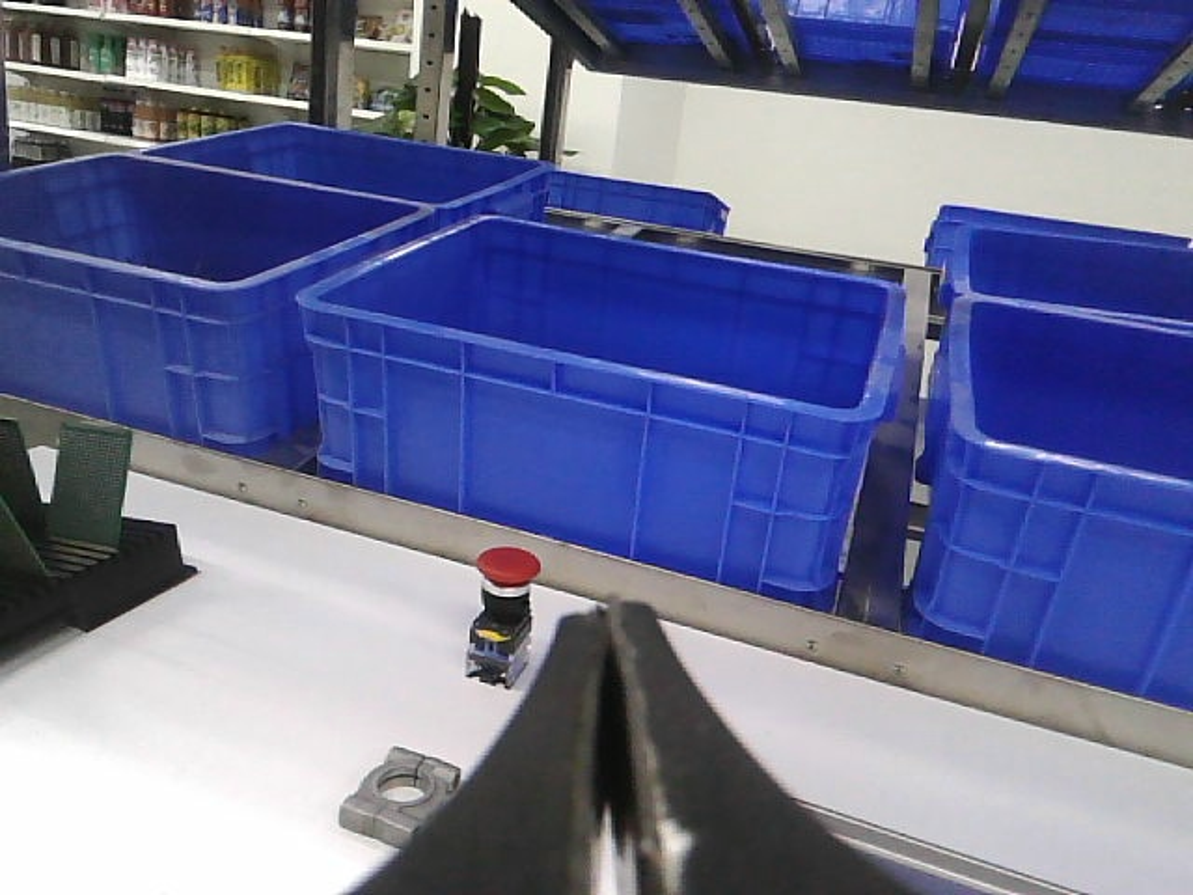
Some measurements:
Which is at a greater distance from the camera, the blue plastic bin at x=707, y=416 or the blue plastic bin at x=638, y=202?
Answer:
blue plastic bin at x=638, y=202
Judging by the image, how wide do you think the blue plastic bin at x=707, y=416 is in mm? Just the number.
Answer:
404
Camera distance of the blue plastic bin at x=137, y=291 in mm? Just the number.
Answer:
720
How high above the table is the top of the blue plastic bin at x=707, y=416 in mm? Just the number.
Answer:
209
